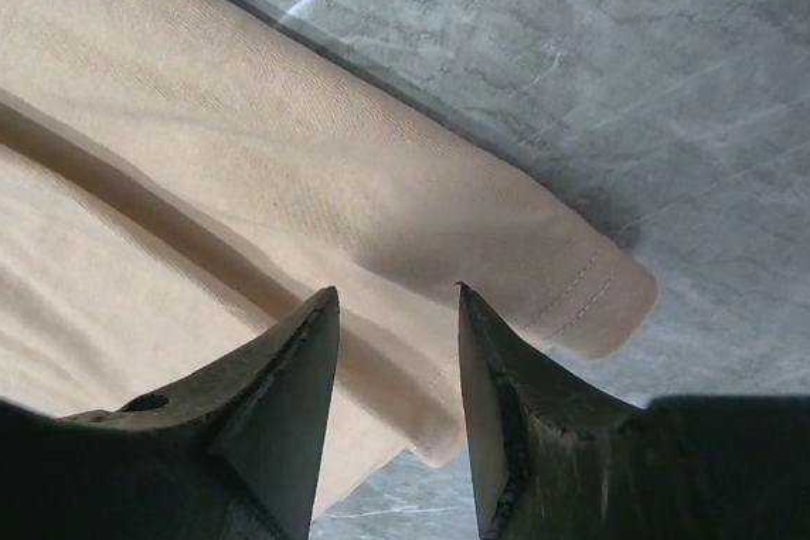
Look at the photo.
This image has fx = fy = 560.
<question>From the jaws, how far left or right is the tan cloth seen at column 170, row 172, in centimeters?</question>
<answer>left 6.4 centimeters</answer>
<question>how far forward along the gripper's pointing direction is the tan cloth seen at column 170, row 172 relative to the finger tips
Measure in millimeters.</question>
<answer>31 millimeters</answer>
